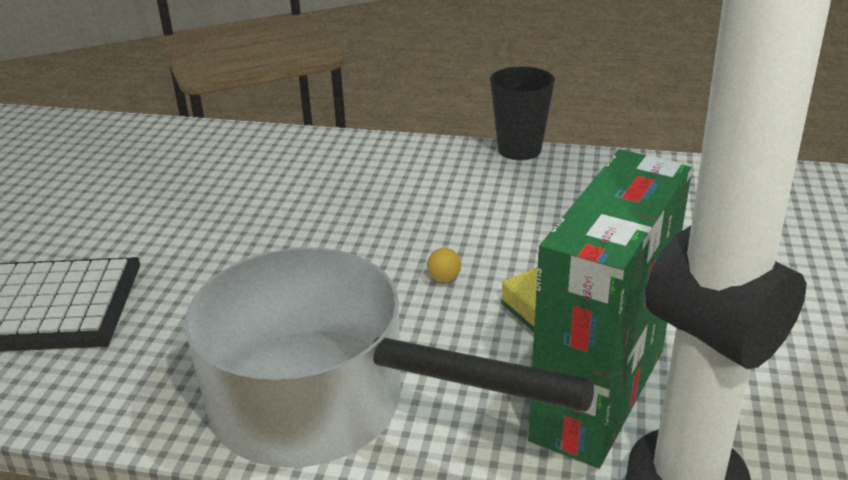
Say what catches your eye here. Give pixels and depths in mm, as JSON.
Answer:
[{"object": "ball", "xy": [444, 264], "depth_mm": 871}, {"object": "box", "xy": [604, 299], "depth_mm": 600}]

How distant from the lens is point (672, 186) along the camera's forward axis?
666 mm

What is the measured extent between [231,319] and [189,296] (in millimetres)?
125

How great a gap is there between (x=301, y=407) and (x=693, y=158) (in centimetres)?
64.6

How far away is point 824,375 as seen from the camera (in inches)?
30.16

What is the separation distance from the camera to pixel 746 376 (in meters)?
0.570

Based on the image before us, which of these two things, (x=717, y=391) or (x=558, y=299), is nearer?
(x=717, y=391)

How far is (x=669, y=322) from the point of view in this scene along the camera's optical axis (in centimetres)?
56.7

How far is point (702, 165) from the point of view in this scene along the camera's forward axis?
19.79 inches

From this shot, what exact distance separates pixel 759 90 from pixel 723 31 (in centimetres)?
3.5

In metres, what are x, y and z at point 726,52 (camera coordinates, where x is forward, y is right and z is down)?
(0.454, 0.155, -0.096)

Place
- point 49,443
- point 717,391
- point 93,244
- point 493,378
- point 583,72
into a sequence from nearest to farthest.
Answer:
point 717,391
point 493,378
point 49,443
point 93,244
point 583,72

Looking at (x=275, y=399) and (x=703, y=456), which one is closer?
(x=703, y=456)

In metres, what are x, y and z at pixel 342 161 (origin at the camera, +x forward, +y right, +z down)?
(1.110, -0.102, -0.098)

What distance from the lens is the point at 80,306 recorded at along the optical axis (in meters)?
0.848

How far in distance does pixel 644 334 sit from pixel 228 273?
0.349m

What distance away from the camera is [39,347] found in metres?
0.818

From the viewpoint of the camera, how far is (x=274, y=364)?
791mm
